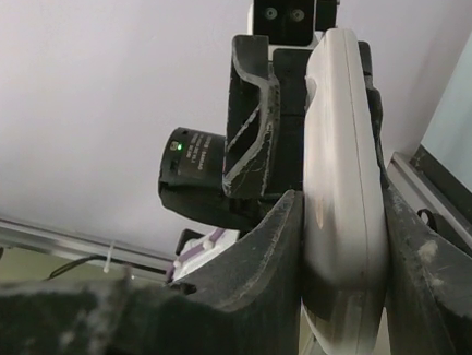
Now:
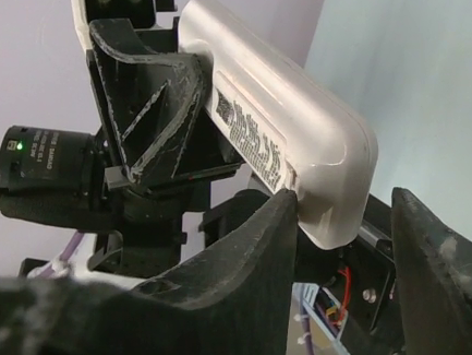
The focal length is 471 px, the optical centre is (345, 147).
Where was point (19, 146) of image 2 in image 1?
[179, 147]
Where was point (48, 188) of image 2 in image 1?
[198, 186]
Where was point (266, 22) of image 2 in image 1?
[418, 25]
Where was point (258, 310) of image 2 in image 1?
on the gripper
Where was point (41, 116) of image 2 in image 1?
[205, 100]
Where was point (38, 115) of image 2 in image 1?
[203, 99]
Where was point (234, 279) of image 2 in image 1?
on the gripper
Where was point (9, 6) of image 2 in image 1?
[191, 0]
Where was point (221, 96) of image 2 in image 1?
moved
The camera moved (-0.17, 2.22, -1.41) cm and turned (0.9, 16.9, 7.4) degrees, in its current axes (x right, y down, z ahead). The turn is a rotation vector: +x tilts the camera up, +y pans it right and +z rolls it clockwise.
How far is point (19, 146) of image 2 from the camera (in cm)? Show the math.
In image 1: (179, 147)
Lens distortion: too large to triangulate
Depth ≈ 28.7 cm
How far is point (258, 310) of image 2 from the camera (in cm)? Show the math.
In image 1: it moves with the camera, so can't triangulate
Depth ≈ 8.5 cm
